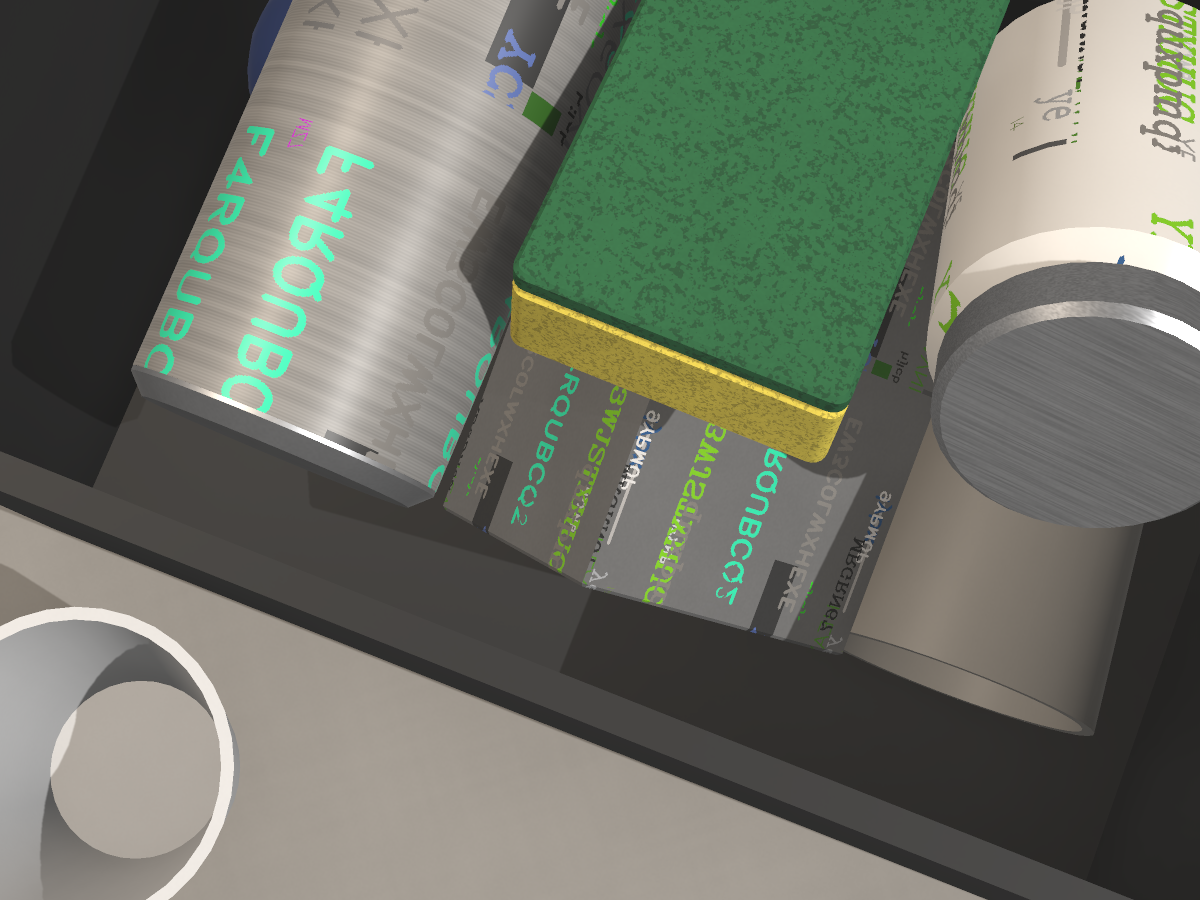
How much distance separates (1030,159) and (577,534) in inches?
4.97

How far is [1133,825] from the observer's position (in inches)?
20.02

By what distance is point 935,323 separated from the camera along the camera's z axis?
0.398 m

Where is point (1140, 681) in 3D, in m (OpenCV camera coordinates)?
(0.146, 0.063, 0.541)

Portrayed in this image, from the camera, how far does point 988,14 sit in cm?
39.8

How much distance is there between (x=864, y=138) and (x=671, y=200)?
4.0cm

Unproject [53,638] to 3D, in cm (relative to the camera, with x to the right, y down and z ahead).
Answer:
(-13.2, 4.5, 48.2)

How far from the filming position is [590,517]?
43.9cm

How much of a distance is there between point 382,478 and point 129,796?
0.189 meters

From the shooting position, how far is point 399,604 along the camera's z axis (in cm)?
54.3

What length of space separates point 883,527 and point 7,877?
0.741 feet

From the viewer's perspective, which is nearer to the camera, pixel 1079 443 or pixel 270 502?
pixel 1079 443

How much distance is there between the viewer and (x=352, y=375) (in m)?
0.378

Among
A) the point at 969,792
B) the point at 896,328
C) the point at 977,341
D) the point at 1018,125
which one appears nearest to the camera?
the point at 977,341

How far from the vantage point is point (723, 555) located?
0.455 m

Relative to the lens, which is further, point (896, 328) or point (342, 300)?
point (896, 328)

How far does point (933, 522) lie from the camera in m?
0.482
